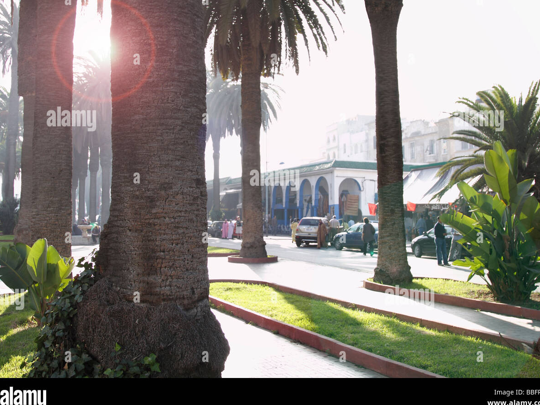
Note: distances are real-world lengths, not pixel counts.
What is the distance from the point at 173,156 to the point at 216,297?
6.04 m

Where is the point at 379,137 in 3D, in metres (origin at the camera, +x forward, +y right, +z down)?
(12.07, 2.75, -1.63)

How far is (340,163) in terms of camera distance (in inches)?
1707

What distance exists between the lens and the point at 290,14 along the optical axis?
17.6 metres

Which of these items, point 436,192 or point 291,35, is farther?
point 436,192

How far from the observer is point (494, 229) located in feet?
29.2

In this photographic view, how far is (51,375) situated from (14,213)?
3420 centimetres

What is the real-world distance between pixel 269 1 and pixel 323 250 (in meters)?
15.4

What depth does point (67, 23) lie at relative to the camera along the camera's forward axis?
8643 millimetres

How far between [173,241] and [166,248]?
8 centimetres

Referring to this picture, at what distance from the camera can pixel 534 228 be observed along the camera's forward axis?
880 cm

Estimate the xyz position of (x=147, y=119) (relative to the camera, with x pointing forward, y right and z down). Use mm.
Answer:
(4460, -1129, -768)

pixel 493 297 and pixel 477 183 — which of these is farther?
pixel 477 183

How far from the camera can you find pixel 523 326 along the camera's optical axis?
7.61 metres

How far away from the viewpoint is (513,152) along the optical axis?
9.36 m

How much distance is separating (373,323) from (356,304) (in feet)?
5.18

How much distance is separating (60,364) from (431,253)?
65.9 feet

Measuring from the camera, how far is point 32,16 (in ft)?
36.3

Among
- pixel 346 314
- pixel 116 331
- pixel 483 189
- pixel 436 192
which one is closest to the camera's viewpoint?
pixel 116 331

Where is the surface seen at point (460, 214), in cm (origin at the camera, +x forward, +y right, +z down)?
(944, 373, 24)

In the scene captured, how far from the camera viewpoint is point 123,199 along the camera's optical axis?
448 centimetres

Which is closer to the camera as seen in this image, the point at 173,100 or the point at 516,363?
the point at 173,100

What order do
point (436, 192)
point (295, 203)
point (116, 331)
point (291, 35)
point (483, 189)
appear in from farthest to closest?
point (295, 203), point (436, 192), point (483, 189), point (291, 35), point (116, 331)
